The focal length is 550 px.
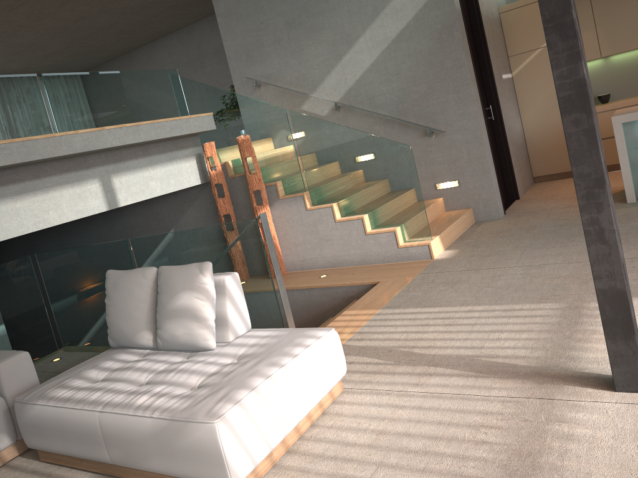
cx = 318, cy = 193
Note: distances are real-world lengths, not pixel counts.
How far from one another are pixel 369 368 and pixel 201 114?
3.85m

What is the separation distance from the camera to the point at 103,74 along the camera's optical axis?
5433 millimetres

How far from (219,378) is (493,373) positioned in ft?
4.62

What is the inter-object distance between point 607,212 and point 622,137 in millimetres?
3747

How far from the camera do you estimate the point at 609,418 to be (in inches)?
89.3

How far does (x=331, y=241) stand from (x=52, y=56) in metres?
8.48

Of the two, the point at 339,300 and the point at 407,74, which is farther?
the point at 407,74

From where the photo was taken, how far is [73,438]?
2.78 metres

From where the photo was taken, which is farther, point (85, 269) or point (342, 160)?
point (342, 160)

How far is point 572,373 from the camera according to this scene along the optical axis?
105 inches

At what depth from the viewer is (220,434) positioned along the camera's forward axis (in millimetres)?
2215

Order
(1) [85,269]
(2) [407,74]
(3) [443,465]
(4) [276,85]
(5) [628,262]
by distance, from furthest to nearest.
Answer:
(4) [276,85], (2) [407,74], (1) [85,269], (5) [628,262], (3) [443,465]

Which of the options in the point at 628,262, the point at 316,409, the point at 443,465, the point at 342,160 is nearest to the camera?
the point at 443,465

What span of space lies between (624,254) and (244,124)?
13.1 ft

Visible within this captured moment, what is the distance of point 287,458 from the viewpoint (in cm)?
255

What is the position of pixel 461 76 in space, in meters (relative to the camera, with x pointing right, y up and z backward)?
(1.61, 1.31, -6.20)

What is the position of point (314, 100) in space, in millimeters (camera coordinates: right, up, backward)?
(-53, 1216, -7246)

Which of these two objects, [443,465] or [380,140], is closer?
[443,465]

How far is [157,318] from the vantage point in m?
3.28

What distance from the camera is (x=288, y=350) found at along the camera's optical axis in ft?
9.19

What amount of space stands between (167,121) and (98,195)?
1.05 m

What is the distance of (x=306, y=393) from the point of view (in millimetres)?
2700

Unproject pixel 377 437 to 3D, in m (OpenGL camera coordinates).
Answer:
(0.27, -1.13, -2.54)
